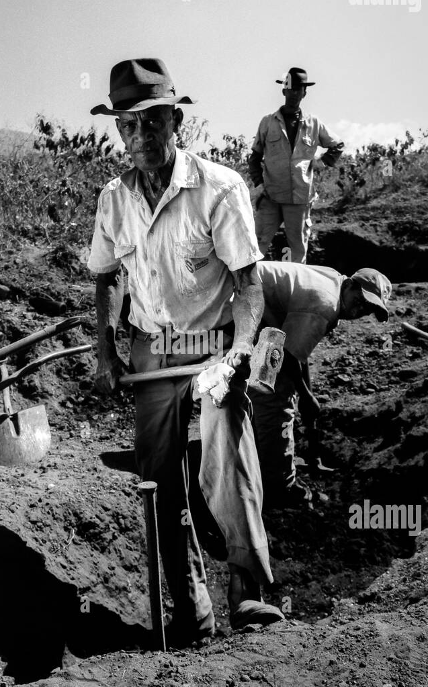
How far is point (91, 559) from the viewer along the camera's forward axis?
4.30m

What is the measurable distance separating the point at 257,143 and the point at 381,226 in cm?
361

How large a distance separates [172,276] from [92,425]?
10.8ft

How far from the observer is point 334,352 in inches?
307

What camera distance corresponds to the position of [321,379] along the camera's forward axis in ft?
23.1

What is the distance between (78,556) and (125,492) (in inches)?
24.6

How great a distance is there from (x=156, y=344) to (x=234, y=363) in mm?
480

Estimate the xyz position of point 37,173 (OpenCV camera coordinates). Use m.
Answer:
(-1.95, -1.88, 9.40)

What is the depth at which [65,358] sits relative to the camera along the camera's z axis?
679 cm

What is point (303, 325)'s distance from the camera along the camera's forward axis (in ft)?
15.4

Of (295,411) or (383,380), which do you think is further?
(383,380)

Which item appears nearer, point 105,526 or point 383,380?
point 105,526

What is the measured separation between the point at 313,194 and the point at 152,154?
4.79m

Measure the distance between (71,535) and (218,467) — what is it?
161 cm

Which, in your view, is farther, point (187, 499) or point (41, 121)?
point (41, 121)

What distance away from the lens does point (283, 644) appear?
8.90 feet

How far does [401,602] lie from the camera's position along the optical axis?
341cm

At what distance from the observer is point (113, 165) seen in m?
9.83

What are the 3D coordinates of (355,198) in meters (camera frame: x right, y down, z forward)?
(1.93, -1.99, 11.81)

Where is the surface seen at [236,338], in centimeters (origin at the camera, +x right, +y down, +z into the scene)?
(8, -2, 301)

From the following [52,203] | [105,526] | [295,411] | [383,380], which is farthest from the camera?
[52,203]

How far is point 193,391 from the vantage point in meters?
3.22

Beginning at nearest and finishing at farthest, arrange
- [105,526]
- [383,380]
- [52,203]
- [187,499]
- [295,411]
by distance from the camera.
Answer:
1. [187,499]
2. [105,526]
3. [295,411]
4. [383,380]
5. [52,203]
